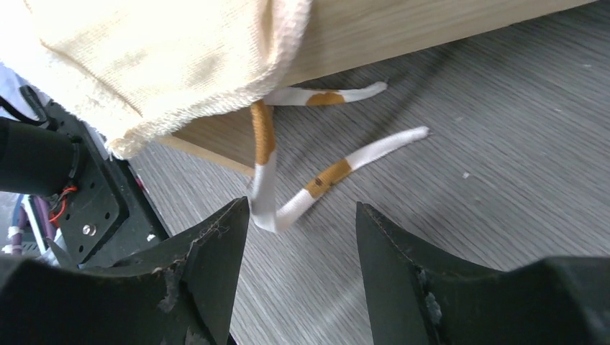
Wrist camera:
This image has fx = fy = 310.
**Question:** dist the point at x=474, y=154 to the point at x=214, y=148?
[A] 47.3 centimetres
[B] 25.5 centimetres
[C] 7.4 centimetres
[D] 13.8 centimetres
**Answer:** [D]

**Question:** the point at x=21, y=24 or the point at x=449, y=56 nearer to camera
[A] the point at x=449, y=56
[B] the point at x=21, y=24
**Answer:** [B]

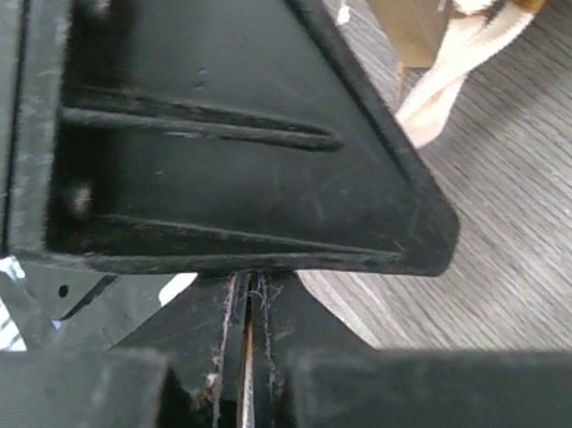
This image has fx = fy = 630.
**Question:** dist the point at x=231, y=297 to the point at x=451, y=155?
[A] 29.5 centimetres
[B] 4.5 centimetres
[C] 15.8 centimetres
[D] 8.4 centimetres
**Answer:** [C]

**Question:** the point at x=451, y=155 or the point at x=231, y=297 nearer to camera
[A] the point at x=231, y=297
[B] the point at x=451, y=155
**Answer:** [A]

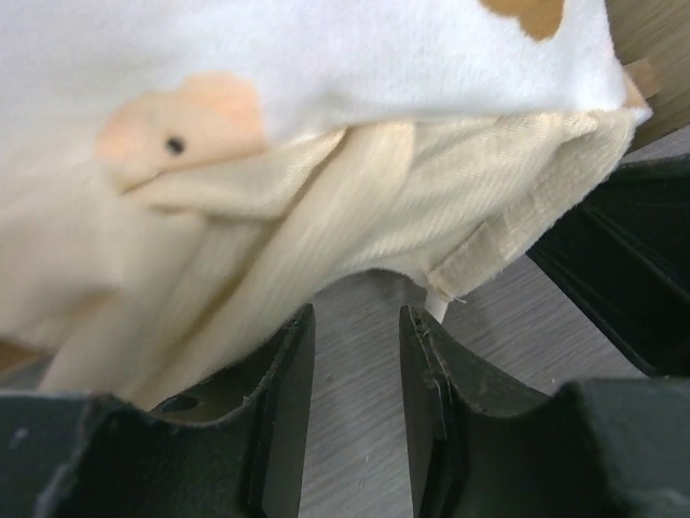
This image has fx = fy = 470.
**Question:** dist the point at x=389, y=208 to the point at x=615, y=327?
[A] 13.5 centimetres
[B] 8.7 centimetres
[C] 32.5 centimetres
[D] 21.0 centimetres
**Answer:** [B]

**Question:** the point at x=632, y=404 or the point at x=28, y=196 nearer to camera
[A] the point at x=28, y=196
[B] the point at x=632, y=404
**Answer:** [B]

